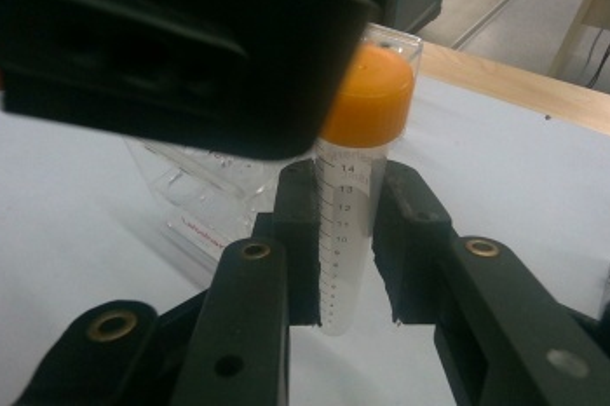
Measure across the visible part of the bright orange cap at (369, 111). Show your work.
Real size ~ 1.9 cm
Opposite edges: (355, 147), (393, 53)
Apparent size = sqrt((393 - 355)**2 + (147 - 53)**2) = 101 px
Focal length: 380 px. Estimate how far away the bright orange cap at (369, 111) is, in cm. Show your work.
Distance from the camera = focal length * real size / apparent size = 380 * 1.9 / 101 = 7.1 cm
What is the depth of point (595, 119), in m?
0.323
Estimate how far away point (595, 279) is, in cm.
19.8
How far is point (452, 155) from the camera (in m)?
0.262
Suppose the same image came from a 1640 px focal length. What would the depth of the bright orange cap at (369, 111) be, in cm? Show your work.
Distance from the camera = focal length * real size / apparent size = 1640 * 1.9 / 101 = 30.9 cm
